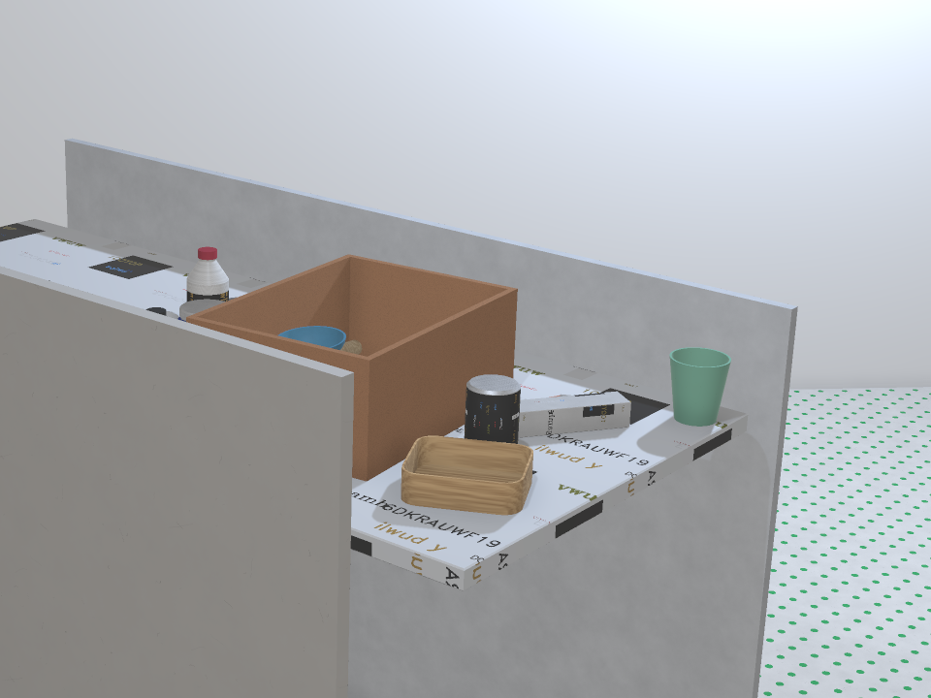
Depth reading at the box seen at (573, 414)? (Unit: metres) 2.56
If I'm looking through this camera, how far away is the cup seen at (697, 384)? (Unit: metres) 2.58
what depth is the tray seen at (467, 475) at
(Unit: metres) 2.40
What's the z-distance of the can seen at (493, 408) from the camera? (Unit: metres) 2.41
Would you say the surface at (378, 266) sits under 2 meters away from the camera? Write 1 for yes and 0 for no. 0
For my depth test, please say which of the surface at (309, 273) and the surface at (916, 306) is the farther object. surface at (916, 306)
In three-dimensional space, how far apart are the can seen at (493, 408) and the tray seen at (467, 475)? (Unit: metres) 0.10
